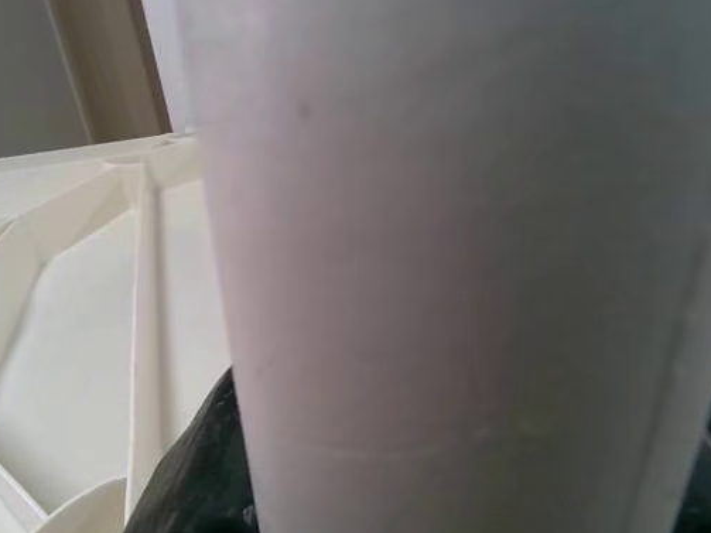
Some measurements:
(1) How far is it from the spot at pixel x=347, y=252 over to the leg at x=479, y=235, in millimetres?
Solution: 11 millimetres
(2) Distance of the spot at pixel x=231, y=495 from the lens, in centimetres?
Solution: 6.0 centimetres
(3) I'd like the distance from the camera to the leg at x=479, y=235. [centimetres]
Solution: 4.6 centimetres
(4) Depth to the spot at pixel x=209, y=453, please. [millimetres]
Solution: 63 millimetres
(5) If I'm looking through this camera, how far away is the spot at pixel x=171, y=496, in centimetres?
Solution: 6.0 centimetres
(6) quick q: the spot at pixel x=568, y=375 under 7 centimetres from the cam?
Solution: yep
